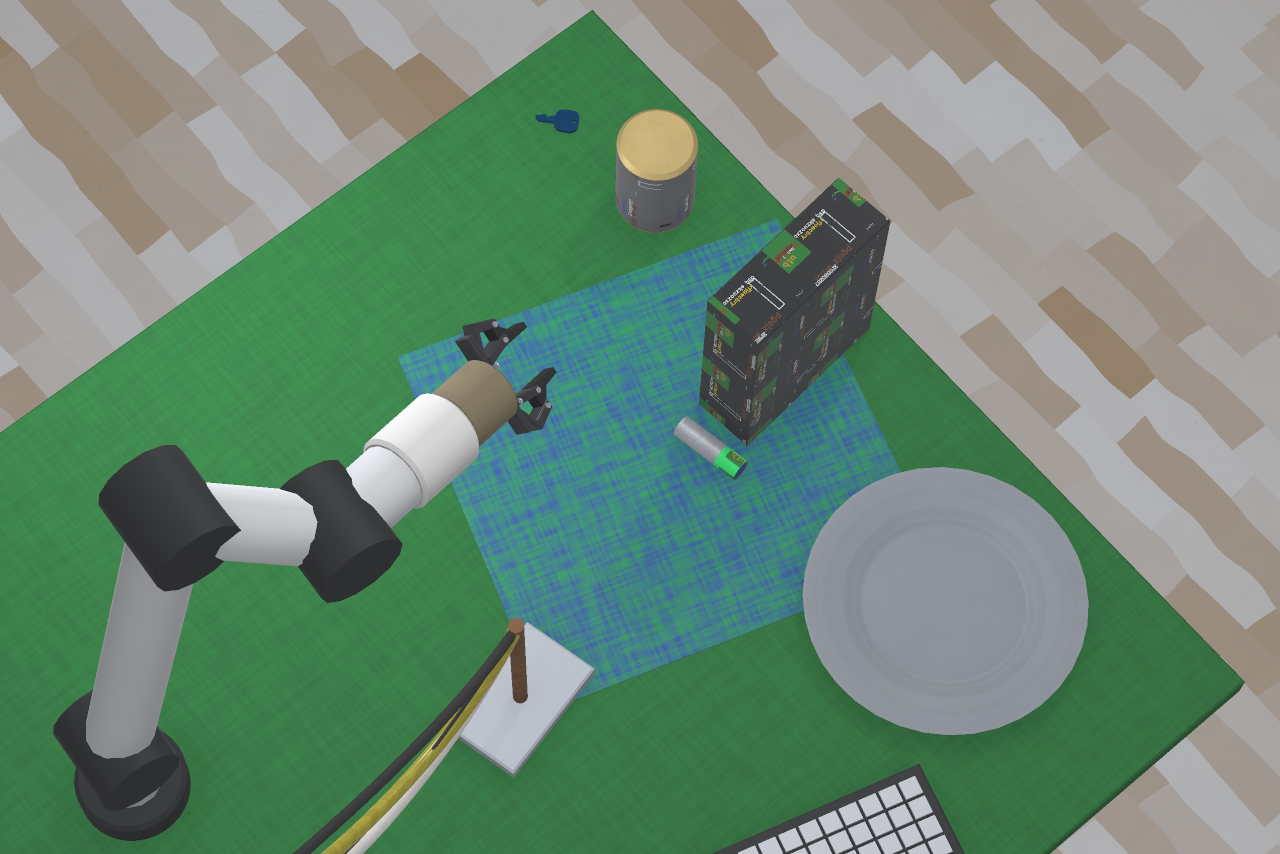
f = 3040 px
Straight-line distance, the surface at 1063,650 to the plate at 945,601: 0.11 metres.
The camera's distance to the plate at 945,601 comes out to 2.70 metres.
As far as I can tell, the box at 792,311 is 2.58 metres from the camera.
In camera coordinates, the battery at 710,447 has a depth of 2.74 metres.
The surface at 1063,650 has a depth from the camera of 2.67 metres.
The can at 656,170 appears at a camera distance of 2.75 metres.
